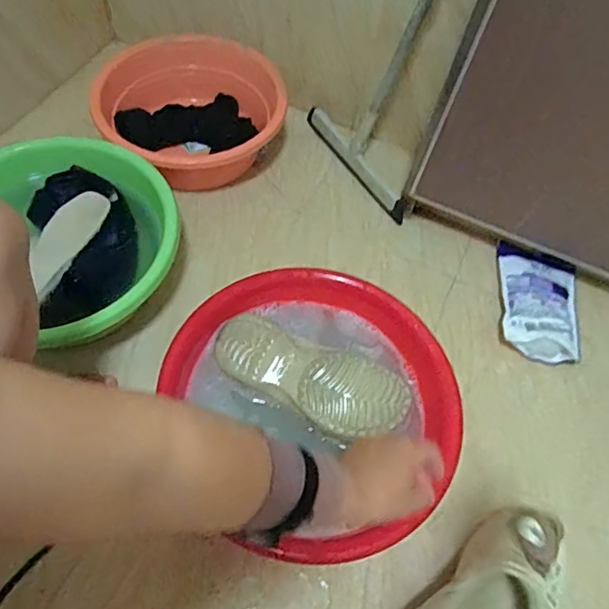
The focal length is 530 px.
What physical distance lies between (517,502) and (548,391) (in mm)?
176

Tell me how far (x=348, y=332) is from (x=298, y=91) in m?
0.60

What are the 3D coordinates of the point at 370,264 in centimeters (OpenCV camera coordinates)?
(11.2, -7.2, 91.7)

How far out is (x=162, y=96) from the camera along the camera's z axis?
103.3 cm

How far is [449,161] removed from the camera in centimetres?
85.3

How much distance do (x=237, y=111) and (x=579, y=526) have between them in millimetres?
911

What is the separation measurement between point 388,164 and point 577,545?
0.74m

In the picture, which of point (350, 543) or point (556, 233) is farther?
point (556, 233)

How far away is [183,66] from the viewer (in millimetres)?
1020

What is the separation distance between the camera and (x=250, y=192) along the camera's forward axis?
998 millimetres

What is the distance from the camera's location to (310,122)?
1088 millimetres

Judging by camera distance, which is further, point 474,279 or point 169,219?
point 474,279

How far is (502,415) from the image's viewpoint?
80.3 centimetres

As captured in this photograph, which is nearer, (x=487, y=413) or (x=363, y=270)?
(x=487, y=413)

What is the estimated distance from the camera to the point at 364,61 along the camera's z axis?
1009 mm

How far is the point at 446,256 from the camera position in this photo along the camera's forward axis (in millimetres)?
954

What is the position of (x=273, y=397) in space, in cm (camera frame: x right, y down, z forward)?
(-4.1, 11.9, 69.9)

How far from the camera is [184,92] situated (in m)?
1.04

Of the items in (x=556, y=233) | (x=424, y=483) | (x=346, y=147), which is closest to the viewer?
(x=424, y=483)

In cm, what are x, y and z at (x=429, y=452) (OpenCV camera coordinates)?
(12.7, 14.9, 56.1)

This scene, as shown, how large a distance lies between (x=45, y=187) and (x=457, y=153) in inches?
25.94

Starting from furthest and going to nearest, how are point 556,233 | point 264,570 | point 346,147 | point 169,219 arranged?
1. point 346,147
2. point 556,233
3. point 169,219
4. point 264,570

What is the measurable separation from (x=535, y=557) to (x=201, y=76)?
0.96 m
